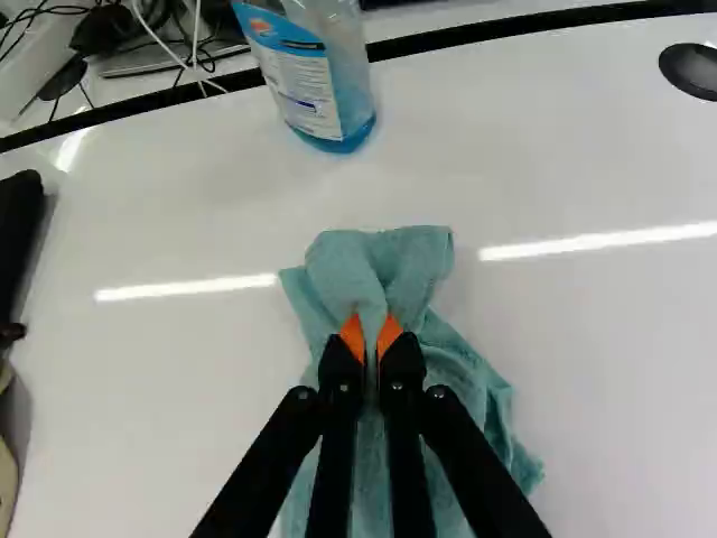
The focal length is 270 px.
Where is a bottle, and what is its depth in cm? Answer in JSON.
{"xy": [307, 44], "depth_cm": 18.5}
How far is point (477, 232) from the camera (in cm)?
23.5
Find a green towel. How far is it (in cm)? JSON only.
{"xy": [344, 271], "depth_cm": 16.4}
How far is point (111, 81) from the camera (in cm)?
37.5
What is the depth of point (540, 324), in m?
0.204
